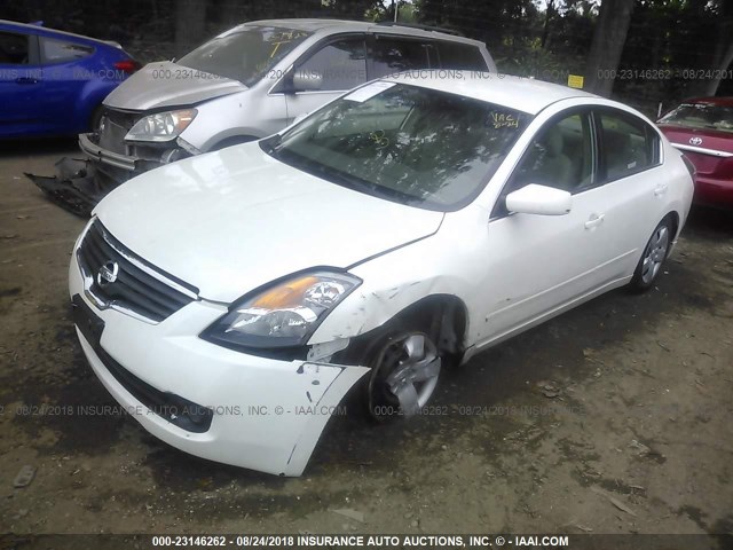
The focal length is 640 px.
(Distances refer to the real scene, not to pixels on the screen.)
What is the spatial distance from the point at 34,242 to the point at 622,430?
425 cm

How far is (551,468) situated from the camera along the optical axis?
121 inches

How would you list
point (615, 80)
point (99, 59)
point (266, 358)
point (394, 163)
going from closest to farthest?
point (266, 358), point (394, 163), point (99, 59), point (615, 80)

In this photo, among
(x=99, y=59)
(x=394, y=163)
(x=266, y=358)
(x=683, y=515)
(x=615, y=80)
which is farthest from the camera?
(x=615, y=80)

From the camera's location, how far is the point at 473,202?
318cm

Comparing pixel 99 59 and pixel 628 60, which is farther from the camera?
pixel 628 60

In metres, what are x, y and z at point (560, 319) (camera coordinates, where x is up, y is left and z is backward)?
(-0.32, -1.40, -4.60)

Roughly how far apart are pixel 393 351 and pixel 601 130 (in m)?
2.19

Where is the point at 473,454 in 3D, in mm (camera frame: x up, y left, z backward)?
(-866, -517, -3090)

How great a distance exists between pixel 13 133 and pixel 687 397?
6.73 meters

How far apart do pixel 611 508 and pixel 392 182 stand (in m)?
1.87

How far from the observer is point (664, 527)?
2818 mm

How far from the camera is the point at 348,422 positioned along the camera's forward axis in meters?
3.14

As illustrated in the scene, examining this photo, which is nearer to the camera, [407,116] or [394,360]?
[394,360]

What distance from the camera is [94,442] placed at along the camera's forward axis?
113 inches

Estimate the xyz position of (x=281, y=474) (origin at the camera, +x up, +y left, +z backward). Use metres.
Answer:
(-0.82, 0.35, -2.62)

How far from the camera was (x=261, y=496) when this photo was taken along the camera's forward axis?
2658 mm

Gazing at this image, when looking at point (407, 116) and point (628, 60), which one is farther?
point (628, 60)

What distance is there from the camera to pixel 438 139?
360 cm

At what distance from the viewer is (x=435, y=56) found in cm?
646

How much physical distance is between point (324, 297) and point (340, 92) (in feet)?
12.1

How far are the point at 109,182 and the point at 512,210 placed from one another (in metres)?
3.67

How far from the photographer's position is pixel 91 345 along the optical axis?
2.83 m
